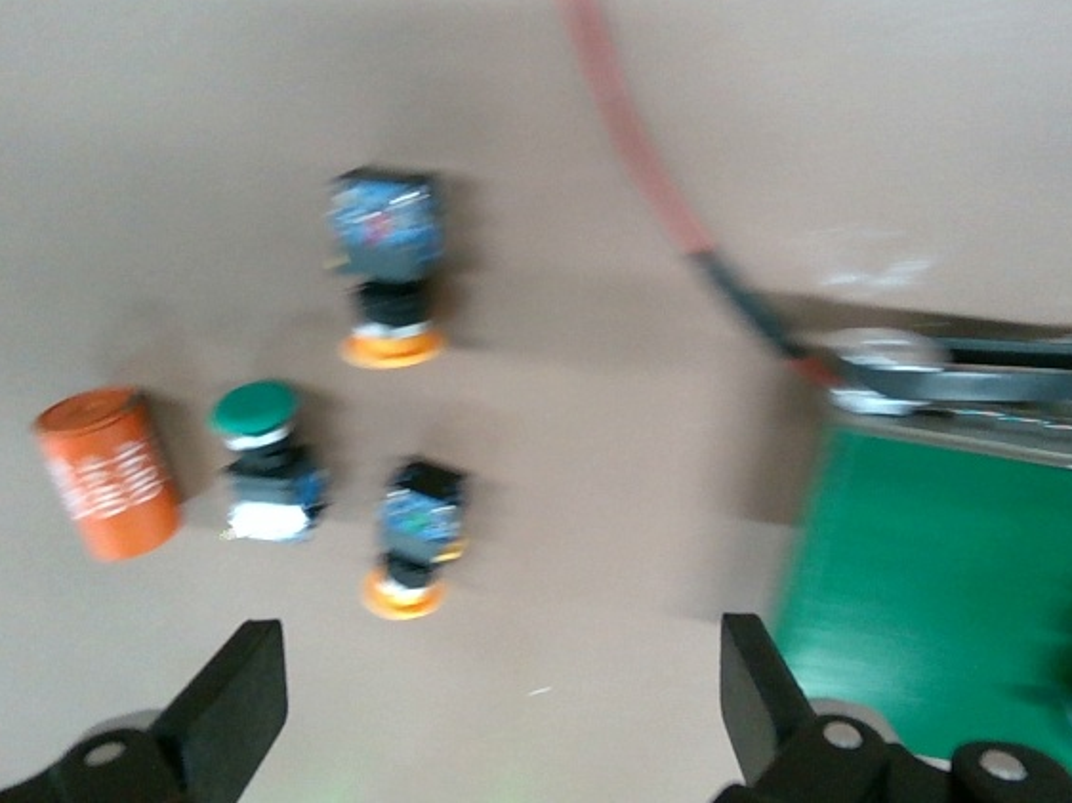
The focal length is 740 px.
the orange cylinder @ <96, 435> longest dimension - 8.9 cm
the orange cylinder @ <96, 435> range from camera - 35.5 cm
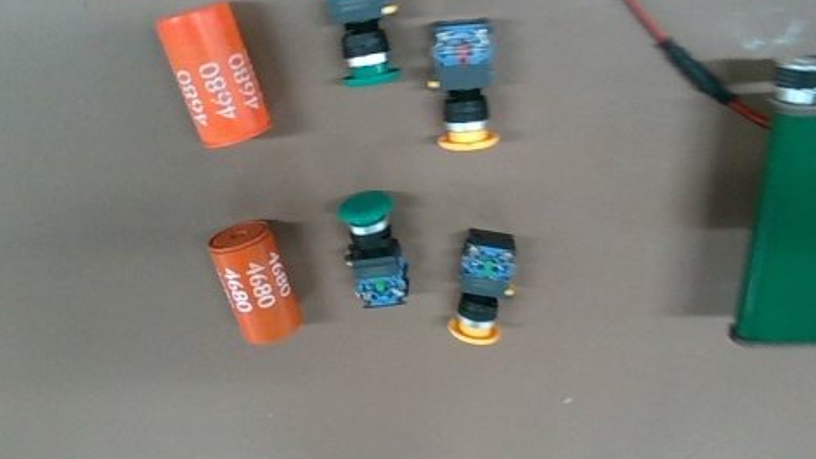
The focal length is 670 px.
the orange cylinder @ <201, 40> range from camera - 39.5 cm
